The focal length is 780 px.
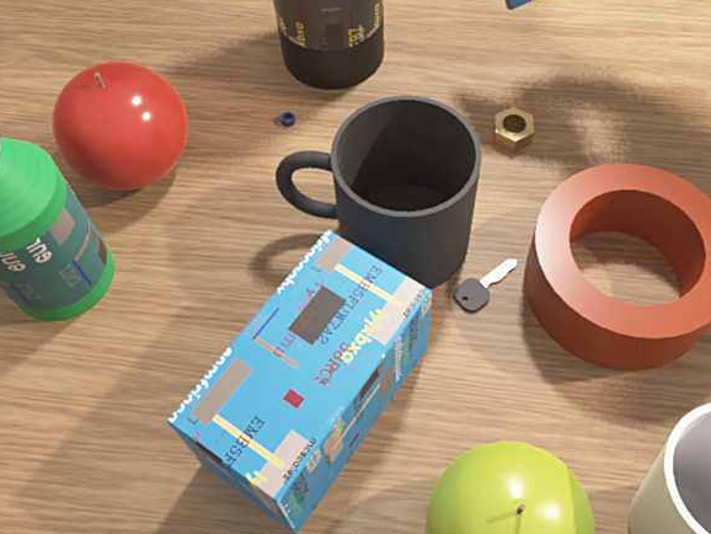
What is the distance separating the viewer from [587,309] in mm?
416

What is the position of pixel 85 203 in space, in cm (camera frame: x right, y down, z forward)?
(-17.8, -4.2, 52.3)

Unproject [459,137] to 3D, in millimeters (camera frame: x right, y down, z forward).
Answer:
(60, -74, 442)

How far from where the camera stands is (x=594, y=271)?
48.1 centimetres

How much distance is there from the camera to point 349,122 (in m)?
0.433

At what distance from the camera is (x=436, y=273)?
464 millimetres

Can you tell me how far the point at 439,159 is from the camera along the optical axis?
477 millimetres

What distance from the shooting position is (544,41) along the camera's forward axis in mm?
576

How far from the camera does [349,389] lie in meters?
0.372

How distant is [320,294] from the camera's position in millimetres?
396

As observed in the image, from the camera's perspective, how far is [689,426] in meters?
0.340

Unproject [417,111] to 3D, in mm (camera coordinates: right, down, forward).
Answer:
(36, -90, 447)
